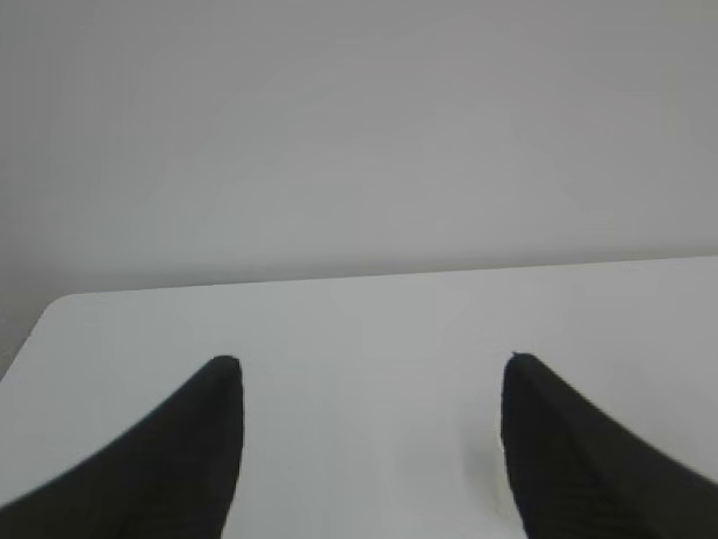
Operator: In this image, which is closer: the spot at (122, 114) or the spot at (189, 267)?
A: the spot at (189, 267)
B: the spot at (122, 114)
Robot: B
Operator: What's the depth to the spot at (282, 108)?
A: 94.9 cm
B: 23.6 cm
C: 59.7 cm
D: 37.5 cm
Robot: C
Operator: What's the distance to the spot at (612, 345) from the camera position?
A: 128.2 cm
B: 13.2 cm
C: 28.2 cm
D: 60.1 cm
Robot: D
